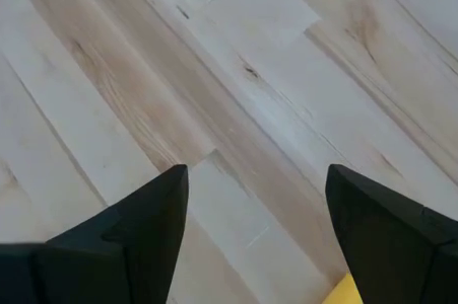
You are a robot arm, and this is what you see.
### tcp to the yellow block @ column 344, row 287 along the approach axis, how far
0.057 meters along the approach axis.

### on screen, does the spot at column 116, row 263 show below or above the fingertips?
In the 2D image, the spot at column 116, row 263 is below the fingertips.

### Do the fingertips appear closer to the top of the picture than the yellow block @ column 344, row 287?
Yes.

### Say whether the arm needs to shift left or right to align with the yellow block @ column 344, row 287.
The answer is right.

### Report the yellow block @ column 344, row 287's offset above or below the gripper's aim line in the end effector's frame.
Move 0.109 meters down.

